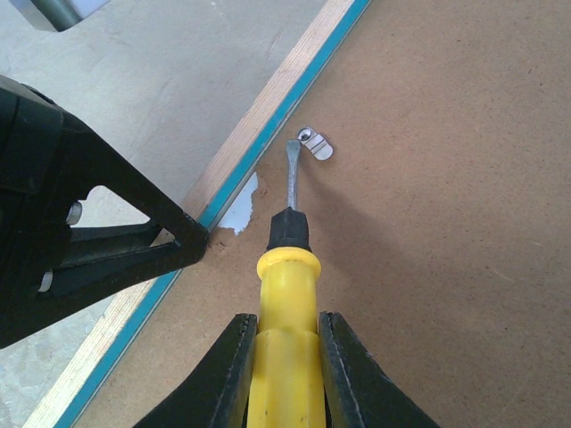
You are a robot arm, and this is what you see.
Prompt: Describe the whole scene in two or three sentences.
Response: A black gripper holds a yellow-handled flat screwdriver with its tip beside a small shiny metal clip on a brown board. The board is edged by a teal strip and a light wooden frame, with a grey surface beyond it. Another black, open-framed part reaches in from the left, near a torn pale patch on the board.

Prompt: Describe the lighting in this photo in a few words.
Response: Soft, fairly even light with faint shadows.

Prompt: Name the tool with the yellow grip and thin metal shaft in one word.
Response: Screwdriver

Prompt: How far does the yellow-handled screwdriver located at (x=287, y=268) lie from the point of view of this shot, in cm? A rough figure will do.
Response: 10

